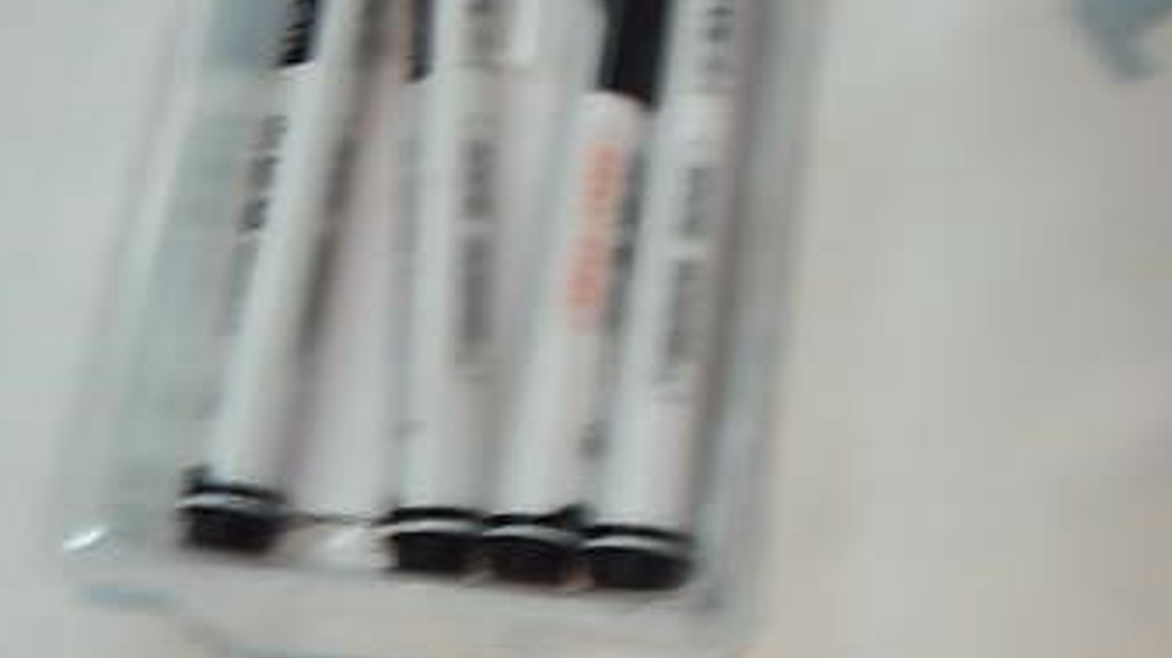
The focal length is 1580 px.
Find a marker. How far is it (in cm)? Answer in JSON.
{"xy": [309, 138], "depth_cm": 25.7}
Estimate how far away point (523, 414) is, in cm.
24.2
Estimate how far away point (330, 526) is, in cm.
24.9
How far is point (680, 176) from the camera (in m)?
0.254
